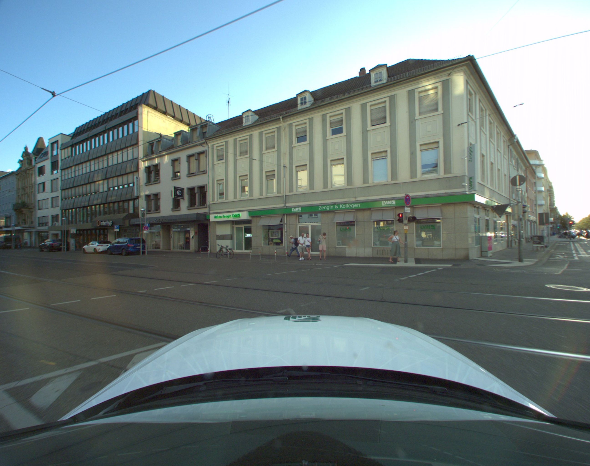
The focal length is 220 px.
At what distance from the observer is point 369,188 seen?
15.0 meters

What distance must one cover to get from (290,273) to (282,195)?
9940mm

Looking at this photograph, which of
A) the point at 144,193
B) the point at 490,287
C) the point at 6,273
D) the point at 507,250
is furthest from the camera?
the point at 144,193

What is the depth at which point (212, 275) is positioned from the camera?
30.7 ft

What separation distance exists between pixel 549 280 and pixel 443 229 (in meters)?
6.09

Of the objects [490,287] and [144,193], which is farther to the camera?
[144,193]

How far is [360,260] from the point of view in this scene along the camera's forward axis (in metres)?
13.9

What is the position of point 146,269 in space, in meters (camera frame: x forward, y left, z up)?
(11.33, 7.82, -1.94)

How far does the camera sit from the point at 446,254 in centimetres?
1299

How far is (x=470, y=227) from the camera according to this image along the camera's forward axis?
12.8 m

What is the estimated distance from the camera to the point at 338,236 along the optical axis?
16.0m

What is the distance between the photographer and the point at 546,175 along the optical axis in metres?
60.0

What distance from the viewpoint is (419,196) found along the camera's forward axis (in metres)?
13.6

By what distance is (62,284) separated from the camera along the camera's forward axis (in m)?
8.01

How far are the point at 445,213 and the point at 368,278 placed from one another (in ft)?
27.0

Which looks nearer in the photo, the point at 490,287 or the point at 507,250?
the point at 490,287

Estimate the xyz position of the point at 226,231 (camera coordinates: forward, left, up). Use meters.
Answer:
(20.81, 6.89, 0.03)

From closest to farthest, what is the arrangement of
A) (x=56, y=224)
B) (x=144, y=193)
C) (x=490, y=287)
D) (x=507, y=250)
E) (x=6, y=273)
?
(x=490, y=287) → (x=6, y=273) → (x=507, y=250) → (x=144, y=193) → (x=56, y=224)

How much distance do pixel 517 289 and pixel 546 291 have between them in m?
0.56

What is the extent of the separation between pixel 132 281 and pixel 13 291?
3.10 meters

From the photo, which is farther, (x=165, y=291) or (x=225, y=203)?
(x=225, y=203)

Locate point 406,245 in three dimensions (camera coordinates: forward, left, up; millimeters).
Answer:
(13943, -6775, -847)

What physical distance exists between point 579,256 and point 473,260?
9348 mm
